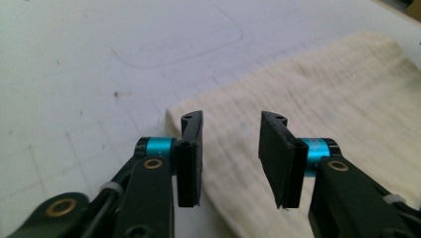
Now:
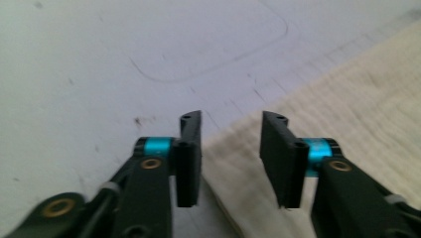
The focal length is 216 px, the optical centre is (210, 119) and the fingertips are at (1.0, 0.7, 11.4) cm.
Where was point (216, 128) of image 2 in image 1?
[180, 102]
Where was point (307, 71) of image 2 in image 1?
[255, 66]
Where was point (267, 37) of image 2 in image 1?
[226, 40]
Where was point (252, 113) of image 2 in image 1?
[209, 93]
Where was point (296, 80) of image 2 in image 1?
[245, 72]
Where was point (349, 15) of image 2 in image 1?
[291, 28]
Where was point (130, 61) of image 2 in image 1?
[111, 50]
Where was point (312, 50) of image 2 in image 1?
[260, 51]
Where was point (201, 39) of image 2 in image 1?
[171, 37]
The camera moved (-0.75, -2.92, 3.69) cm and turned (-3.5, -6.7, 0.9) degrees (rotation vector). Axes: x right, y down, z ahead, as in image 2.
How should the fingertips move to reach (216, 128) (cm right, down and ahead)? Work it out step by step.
In image 1: (180, 102)
Lens distortion: small
Corrected for the turn = (180, 102) rotated by (3.5, 6.7, -0.9) degrees = (205, 89)
Parallax in y = 89 - 128 = -39 px
Pixels from centre = 89 - 119 = -30 px
Depth = (focal length * move down - pixels from centre * move ahead) / parallax = (216 * (-2.92) - (-30) * 3.69) / (-39) = (-630.72 - (-110.7)) / (-39) = -520.02 / (-39) = 13.3 cm
Right of the camera = (x - centre x) * depth / focal length = (216 - 210) * 13.3 / 216 = 0.4 cm
Down from the camera = (y - centre y) * depth / focal length = (128 - 119) * 13.3 / 216 = 0.6 cm
From the fingertips = (right, down, depth) - fingertips = (0.4, 0.6, 13.3) - (1.0, 0.7, 11.4) = (-0.6, -0.1, 1.9) cm
Between the fingers? no
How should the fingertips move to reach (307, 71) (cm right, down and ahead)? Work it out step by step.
In image 1: (255, 66)
Lens distortion: small
Corrected for the turn = (255, 66) rotated by (3.5, 6.7, -0.9) degrees = (282, 49)
Parallax in x = 282 - 307 = -25 px
Pixels from centre = 282 - 210 = 72 px
Depth = (focal length * move right - pixels from centre * move ahead) / parallax = (216 * (-0.75) - 72 * 3.69) / (-25) = (-162 - 265.68) / (-25) = -427.68 / (-25) = 17.1 cm
Right of the camera = (x - centre x) * depth / focal length = (307 - 210) * 17.1 / 216 = 7.7 cm
Down from the camera = (y - centre y) * depth / focal length = (71 - 119) * 17.1 / 216 = -3.8 cm
From the fingertips = (right, down, depth) - fingertips = (7.7, -3.8, 17.1) - (1.0, 0.7, 11.4) = (6.7, -4.5, 5.7) cm
Between the fingers? no
